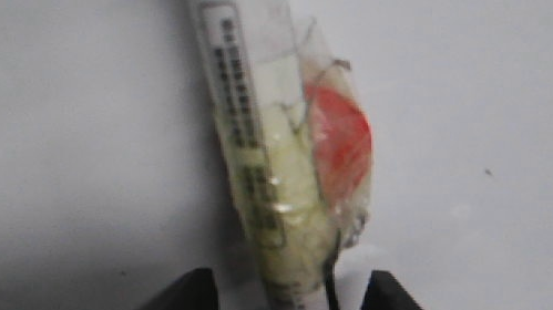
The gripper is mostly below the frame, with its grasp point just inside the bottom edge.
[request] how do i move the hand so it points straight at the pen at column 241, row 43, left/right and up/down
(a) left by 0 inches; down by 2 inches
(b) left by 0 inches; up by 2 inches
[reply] b
